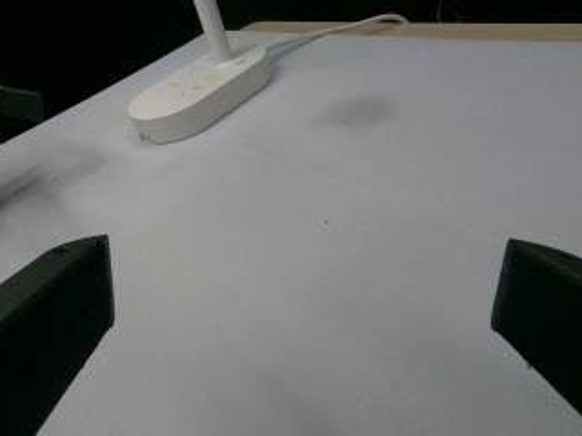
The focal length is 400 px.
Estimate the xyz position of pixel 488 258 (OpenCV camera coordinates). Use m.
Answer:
(0.102, 0.021, 0.212)

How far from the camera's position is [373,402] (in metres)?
0.171

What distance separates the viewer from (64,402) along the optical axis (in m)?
0.200

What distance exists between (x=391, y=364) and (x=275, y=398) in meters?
0.055

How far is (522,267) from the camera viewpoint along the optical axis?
8.0cm

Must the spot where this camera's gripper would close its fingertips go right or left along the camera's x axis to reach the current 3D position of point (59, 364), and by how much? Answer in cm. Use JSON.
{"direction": "left", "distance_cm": 4.1}

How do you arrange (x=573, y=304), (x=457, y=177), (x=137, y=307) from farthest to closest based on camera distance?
(x=457, y=177)
(x=137, y=307)
(x=573, y=304)

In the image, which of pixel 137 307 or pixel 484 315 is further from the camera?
pixel 137 307

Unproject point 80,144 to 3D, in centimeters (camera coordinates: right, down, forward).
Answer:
(-24.8, -8.7, 44.7)

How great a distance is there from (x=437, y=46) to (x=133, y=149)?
330mm

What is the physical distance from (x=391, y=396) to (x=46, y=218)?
0.325m

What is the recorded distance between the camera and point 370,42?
0.465 metres

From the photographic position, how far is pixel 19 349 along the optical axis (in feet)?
0.192

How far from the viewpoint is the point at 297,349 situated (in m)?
0.196

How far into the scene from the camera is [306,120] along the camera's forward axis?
364 mm

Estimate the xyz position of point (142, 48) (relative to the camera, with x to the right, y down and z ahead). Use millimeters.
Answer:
(-262, -301, 678)

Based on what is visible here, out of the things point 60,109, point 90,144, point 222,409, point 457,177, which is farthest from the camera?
point 60,109

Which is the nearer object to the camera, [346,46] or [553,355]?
[553,355]

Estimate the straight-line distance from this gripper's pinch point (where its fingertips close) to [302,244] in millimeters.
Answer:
137

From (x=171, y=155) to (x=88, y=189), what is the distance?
3.39 inches

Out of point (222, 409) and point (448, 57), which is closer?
point (222, 409)

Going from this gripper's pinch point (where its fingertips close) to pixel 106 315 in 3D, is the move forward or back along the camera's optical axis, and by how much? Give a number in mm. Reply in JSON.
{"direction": "back", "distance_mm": 30}

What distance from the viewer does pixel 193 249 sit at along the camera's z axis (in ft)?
0.876

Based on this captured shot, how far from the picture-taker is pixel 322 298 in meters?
0.216

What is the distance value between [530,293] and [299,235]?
0.181 meters

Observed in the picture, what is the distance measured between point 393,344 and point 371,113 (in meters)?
0.218

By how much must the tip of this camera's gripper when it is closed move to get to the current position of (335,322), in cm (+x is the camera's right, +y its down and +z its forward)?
(2.2, 4.7, 9.1)
